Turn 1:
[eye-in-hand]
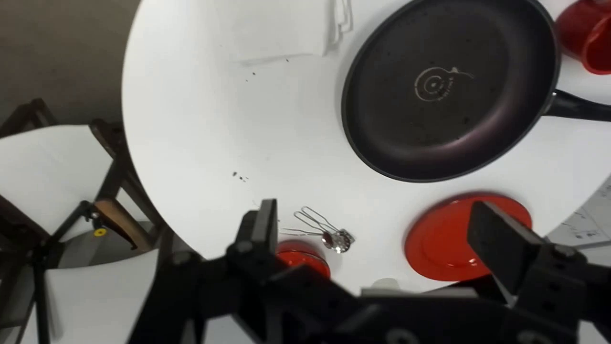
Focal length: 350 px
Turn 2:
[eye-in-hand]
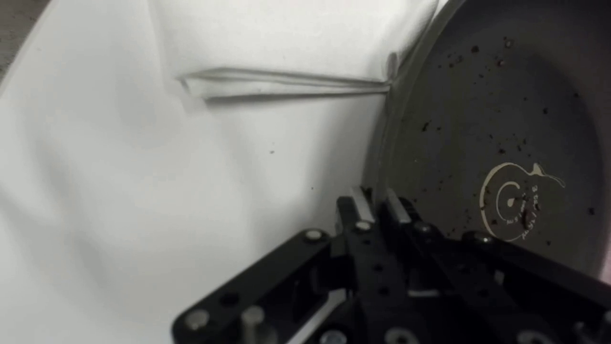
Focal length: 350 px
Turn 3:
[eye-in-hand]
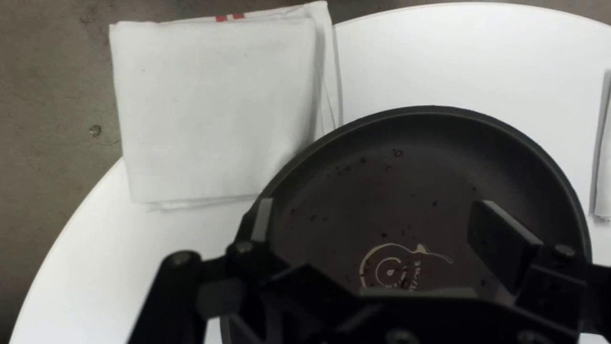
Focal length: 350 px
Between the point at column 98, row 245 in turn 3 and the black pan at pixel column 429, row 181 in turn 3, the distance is 12 inches.
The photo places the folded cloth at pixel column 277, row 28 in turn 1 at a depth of 19 inches.
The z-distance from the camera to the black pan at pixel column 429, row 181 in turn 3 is 13 inches.
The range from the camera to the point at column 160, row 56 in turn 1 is 20 inches.
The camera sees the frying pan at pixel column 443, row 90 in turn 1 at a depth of 22 inches.
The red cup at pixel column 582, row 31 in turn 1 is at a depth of 18 inches.
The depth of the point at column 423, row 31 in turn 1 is 20 inches.
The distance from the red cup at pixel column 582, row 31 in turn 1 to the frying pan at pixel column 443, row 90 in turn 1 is 7 inches.
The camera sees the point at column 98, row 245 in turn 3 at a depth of 12 inches.
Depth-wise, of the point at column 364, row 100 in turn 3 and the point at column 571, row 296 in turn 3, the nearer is the point at column 571, row 296 in turn 3.
